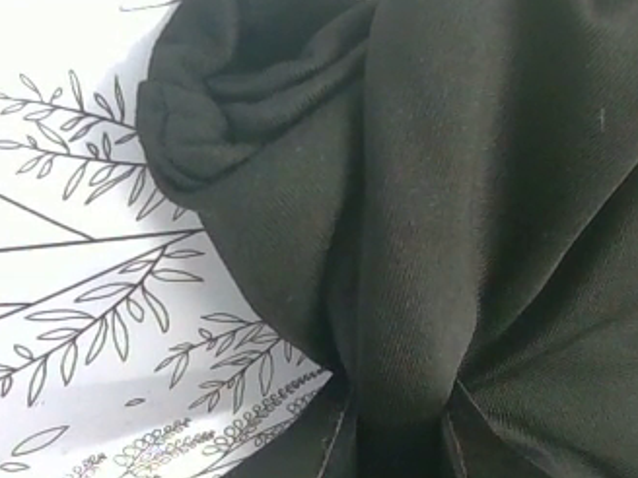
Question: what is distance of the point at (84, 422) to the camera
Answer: The camera is 5.3 inches from the point at (84, 422).

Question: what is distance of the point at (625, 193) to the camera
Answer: The camera is 5.6 inches from the point at (625, 193).

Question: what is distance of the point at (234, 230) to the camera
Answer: The camera is 4.6 inches from the point at (234, 230).

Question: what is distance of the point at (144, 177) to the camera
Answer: The camera is 4.6 inches from the point at (144, 177).

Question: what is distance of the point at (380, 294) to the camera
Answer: The camera is 4.4 inches from the point at (380, 294).

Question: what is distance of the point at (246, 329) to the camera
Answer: The camera is 5.5 inches from the point at (246, 329).

